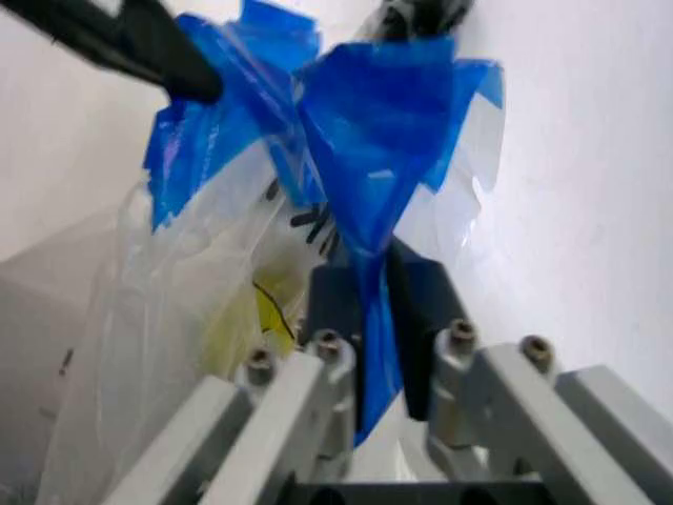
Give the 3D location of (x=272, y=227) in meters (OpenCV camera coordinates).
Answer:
(-0.055, -0.018, 0.309)

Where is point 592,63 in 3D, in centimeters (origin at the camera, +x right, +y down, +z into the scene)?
(19.3, -10.7, 25.3)

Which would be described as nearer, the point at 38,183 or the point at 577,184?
the point at 577,184

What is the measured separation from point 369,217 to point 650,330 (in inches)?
10.14

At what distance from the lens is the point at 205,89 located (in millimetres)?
119

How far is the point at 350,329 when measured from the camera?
92 millimetres

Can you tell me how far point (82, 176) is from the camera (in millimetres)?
471

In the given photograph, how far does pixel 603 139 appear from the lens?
25.2 centimetres

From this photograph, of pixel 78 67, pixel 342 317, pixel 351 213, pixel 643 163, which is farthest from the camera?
pixel 78 67

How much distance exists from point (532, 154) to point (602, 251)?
7.4 centimetres

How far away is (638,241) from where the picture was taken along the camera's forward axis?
0.807ft

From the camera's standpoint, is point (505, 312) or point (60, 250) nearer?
point (505, 312)

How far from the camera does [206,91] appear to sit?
119 mm

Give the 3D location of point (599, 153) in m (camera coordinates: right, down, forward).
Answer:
(0.198, -0.057, 0.253)

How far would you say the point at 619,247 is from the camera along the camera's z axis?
25.0cm

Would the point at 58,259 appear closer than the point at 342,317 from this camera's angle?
No

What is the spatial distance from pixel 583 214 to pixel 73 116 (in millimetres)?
610

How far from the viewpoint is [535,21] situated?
0.870ft

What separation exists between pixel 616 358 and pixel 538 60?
7.06 inches

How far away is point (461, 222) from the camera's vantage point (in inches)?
11.44

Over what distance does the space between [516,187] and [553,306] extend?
0.248ft

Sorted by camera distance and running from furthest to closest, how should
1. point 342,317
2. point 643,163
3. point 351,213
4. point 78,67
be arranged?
point 78,67 > point 643,163 > point 351,213 > point 342,317

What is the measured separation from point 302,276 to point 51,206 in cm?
43.8
